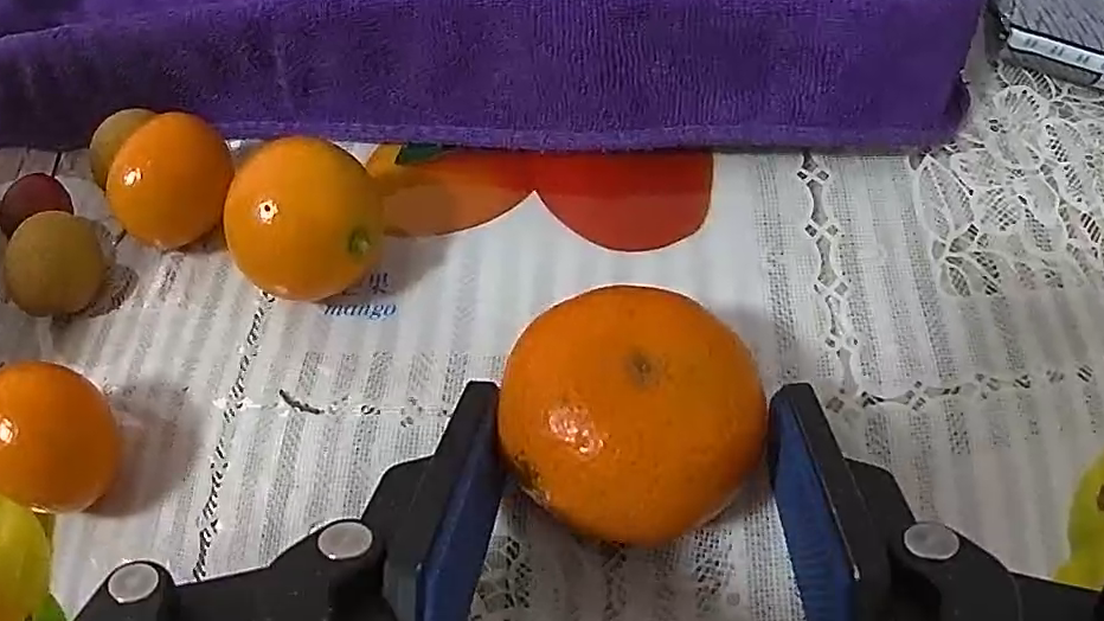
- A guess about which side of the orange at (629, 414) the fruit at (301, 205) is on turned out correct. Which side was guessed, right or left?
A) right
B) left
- B
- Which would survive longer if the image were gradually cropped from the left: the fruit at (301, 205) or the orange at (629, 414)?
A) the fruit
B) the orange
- B
